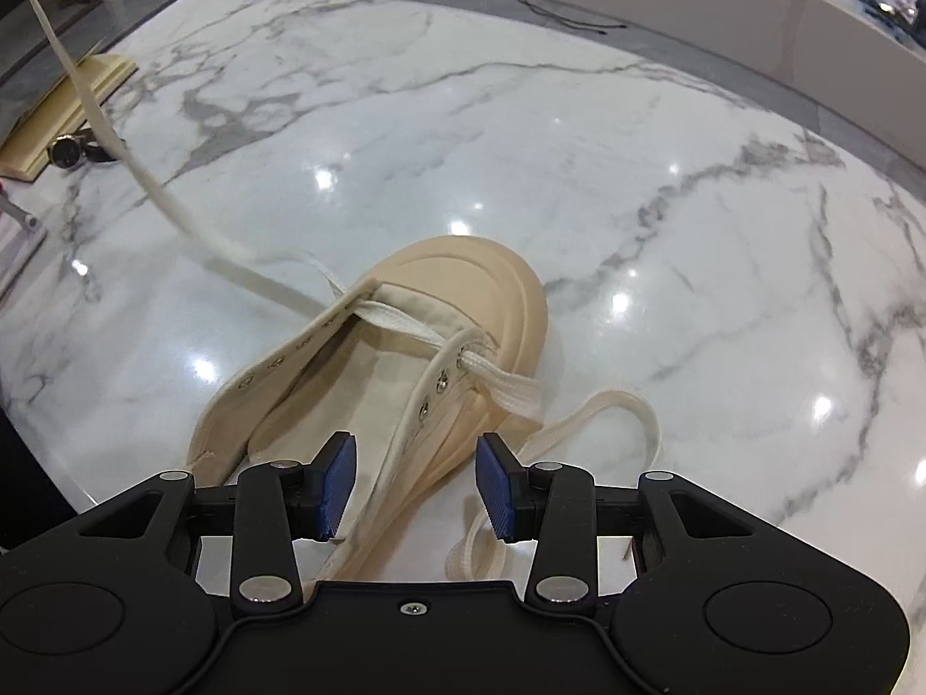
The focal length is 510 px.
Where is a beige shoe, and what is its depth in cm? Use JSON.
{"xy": [401, 335], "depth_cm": 22.9}
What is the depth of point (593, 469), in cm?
24.5
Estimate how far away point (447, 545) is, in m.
0.236
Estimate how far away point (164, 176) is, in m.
0.399
